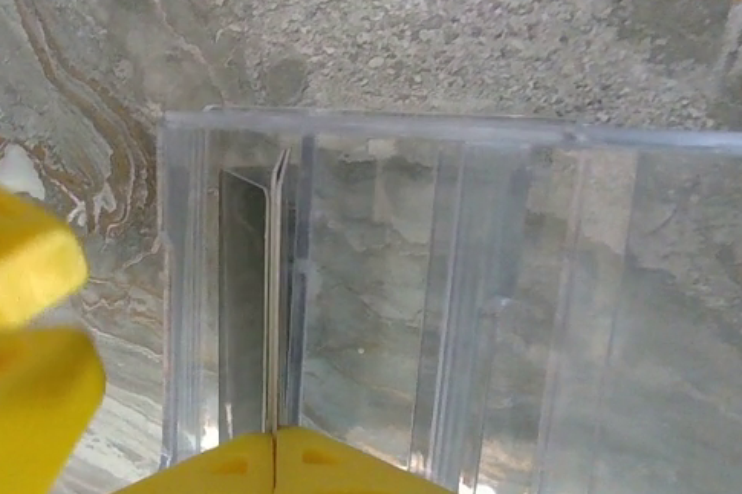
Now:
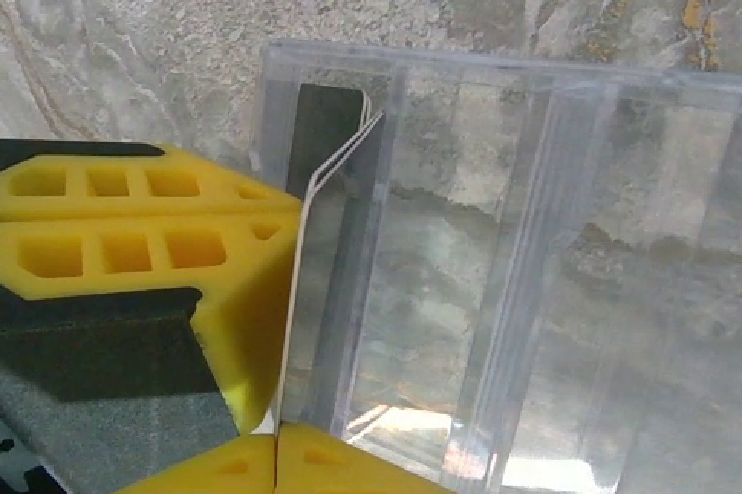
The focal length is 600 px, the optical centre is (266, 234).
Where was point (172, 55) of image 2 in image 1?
[233, 7]
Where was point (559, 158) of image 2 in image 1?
[735, 202]
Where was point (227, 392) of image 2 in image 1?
moved
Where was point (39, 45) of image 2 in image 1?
out of view
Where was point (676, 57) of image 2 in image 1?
out of view
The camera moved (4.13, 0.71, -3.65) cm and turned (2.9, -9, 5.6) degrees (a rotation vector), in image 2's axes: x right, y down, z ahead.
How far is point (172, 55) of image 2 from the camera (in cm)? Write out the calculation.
Match in image 1: (233, 7)
Lens distortion: small
With the camera's turn undone = (233, 7) rotated by (-2.9, 9, -5.6) degrees = (307, 41)
Shift in x = 307 - 172 = 135 px
Pixels from centre = 307 - 266 = 41 px
Depth = (focal length × move right - pixels from centre × move ahead) / shift = (600 × 4.13 - 41 × (-3.65)) / 135 = (2478 - (-149.65)) / 135 = 2627.65 / 135 = 19.5 cm
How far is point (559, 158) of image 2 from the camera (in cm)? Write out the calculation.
Match in image 1: (735, 202)
Lens distortion: small
With the camera's turn undone = (735, 202) rotated by (-2.9, 9, -5.6) degrees = (902, 172)
Shift in x = 902 - 559 = 343 px
Pixels from centre = 902 - 266 = 636 px
Depth = (focal length × move right - pixels from centre × move ahead) / shift = (600 × 4.13 - 636 × (-3.65)) / 343 = (2478 - (-2321.4)) / 343 = 4799.4 / 343 = 14.0 cm
